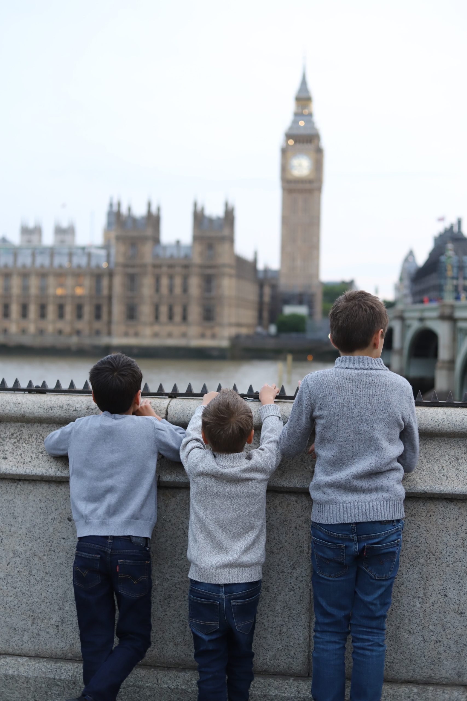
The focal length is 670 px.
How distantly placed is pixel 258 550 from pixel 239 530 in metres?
0.10

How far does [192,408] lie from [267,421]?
329 millimetres

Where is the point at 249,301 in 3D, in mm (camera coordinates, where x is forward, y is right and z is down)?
(75188, 1780, -5446)

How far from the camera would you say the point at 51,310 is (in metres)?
68.2

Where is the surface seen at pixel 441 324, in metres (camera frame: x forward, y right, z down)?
(29.94, 9.27, -1.14)

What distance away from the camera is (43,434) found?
2.66 metres

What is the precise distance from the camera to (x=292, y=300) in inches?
3135

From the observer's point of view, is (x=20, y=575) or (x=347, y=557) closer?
(x=347, y=557)

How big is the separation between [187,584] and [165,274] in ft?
213

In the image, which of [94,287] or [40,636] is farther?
[94,287]

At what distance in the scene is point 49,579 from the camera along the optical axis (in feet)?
8.88

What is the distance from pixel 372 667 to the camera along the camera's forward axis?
218 cm

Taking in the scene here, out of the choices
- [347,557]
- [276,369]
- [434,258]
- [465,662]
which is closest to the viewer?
[347,557]

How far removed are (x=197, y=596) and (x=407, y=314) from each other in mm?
37233

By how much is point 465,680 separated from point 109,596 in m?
1.41

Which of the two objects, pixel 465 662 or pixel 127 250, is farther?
pixel 127 250

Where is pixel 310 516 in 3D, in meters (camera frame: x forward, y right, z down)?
(2.62, 0.30, 0.65)

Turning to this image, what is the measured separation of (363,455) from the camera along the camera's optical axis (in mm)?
2180

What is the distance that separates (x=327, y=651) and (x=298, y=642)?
18.3 inches

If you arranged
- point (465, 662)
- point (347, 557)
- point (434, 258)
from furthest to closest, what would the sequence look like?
point (434, 258)
point (465, 662)
point (347, 557)

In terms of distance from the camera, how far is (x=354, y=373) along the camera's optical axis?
2.24 m

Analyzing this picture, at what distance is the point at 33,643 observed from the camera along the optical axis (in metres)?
2.72

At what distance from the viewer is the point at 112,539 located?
7.58 feet
